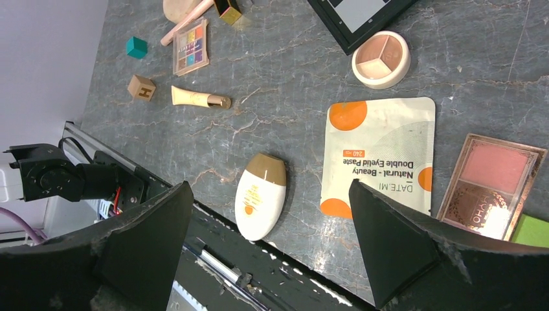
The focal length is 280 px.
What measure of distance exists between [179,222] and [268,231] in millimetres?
192

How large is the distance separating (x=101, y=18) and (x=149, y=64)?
329mm

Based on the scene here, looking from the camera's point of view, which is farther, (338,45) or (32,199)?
(32,199)

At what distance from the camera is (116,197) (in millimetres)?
491

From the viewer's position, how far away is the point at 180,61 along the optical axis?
0.439 m

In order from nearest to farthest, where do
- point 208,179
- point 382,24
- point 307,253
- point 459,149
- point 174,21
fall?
point 459,149, point 382,24, point 307,253, point 208,179, point 174,21

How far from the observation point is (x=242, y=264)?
0.340 meters

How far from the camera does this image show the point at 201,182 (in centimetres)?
39.3

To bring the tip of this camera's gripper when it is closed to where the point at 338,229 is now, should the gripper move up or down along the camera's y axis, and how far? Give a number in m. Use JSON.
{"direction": "down", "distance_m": 0.055}

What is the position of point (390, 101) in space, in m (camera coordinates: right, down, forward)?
(0.107, -0.050, 0.254)

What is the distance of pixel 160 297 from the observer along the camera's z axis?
108 mm

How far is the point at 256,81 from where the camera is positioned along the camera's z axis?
352mm

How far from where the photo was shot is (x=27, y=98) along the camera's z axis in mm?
628

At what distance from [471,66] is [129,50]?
0.511 m

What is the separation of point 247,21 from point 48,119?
23.59 inches

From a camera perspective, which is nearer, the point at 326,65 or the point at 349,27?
the point at 349,27

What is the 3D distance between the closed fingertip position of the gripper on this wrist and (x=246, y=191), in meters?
0.167

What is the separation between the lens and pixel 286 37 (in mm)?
331

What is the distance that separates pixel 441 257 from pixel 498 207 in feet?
0.589

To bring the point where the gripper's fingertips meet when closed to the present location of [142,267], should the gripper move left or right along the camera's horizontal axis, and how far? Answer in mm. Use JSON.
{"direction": "left", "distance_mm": 42}

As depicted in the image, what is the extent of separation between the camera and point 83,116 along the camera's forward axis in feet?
2.105

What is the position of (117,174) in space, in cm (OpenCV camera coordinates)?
(-27.9, 3.3, 49.8)

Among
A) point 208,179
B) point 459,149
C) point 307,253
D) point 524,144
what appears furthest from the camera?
point 208,179

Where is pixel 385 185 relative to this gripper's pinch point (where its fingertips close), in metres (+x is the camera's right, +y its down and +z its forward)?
(0.102, 0.009, 0.101)

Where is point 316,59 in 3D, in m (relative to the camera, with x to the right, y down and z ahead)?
(0.048, -0.105, 0.305)

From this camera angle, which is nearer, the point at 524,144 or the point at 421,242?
the point at 421,242

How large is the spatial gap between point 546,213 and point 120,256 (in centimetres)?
25.9
